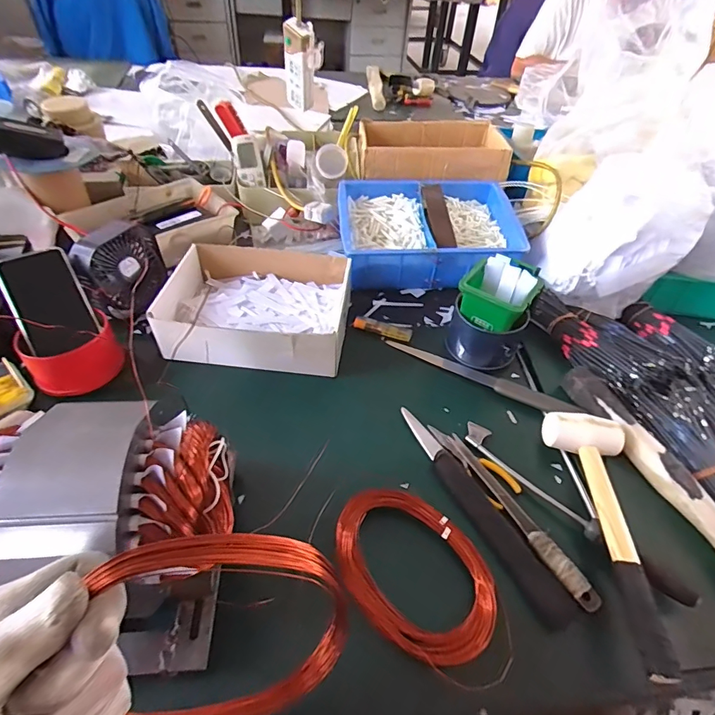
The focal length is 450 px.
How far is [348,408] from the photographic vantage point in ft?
1.834

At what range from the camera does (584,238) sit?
2.152 ft

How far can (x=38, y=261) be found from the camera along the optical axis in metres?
0.554

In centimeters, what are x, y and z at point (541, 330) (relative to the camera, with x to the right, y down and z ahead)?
(27.4, -4.0, 66.4)

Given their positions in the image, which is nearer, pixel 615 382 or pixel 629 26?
pixel 615 382

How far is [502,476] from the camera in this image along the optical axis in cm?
50.2

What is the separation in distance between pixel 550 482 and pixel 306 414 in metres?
0.294

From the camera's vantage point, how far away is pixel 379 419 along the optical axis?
547mm

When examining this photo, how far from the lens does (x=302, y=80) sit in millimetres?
909

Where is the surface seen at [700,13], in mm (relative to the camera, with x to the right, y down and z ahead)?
(563, -565, 733)

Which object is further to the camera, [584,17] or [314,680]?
[584,17]

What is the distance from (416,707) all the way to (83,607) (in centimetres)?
30.3

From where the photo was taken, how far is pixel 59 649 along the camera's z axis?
0.194m

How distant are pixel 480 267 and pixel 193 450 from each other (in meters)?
0.435

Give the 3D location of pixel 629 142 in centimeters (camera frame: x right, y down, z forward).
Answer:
(46.4, -36.7, 76.0)

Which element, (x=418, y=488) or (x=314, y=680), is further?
(x=418, y=488)

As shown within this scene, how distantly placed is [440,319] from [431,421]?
0.676 feet

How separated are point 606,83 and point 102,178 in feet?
2.889

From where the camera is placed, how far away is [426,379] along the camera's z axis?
23.95 inches

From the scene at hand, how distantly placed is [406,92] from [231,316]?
1155mm

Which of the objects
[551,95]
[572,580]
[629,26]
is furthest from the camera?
[629,26]

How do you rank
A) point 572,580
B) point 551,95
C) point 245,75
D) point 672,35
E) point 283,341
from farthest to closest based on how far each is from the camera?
point 245,75 → point 551,95 → point 672,35 → point 283,341 → point 572,580

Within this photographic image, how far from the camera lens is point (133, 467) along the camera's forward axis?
0.293m
